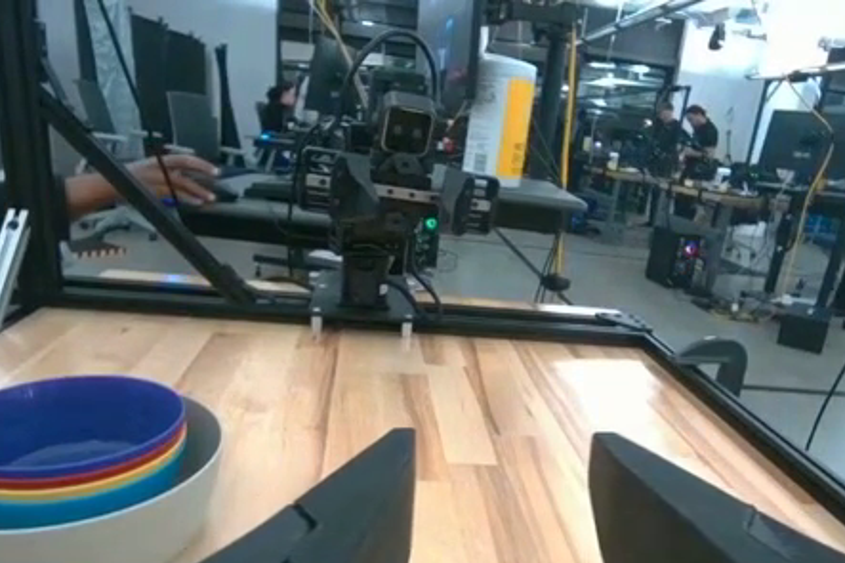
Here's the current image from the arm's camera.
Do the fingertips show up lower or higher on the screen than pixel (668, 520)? higher
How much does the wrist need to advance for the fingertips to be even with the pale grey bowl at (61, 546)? 133 millimeters
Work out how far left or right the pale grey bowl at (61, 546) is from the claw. left by 189 millimeters
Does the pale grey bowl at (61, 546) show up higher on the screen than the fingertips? no
